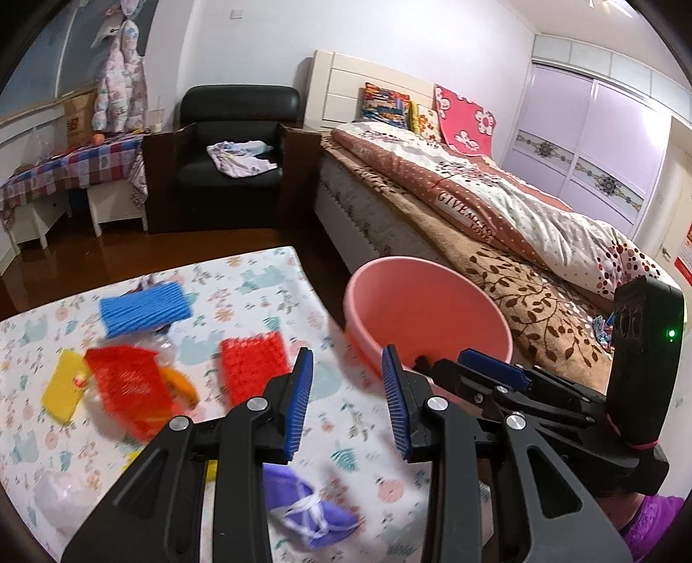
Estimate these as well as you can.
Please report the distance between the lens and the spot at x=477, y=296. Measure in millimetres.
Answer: About 366mm.
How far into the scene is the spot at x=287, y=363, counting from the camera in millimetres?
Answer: 234mm or so.
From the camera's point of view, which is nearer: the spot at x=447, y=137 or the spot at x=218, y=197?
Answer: The spot at x=218, y=197 sits closer.
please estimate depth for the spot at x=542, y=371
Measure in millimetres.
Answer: Roughly 154mm from the viewpoint.
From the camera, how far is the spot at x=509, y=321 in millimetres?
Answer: Estimated at 414mm.
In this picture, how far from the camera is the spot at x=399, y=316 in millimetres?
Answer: The spot at x=399, y=316 sits about 427mm away.
